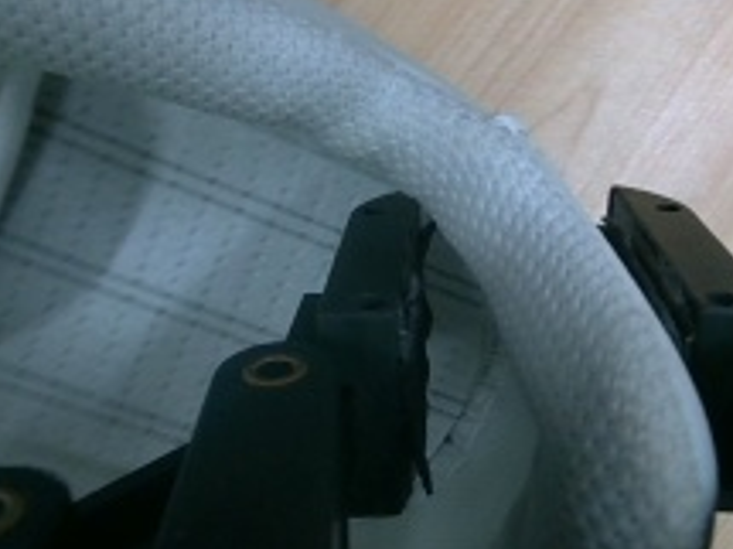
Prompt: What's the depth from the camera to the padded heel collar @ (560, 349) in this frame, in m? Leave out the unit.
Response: 0.075

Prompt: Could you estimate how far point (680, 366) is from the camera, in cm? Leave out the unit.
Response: 7.3

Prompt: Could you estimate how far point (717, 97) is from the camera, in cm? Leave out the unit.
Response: 14.4

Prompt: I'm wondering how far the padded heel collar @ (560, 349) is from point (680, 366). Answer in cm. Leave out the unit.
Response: 1.2

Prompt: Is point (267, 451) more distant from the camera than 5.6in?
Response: no

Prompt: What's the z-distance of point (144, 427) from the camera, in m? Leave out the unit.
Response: 0.137

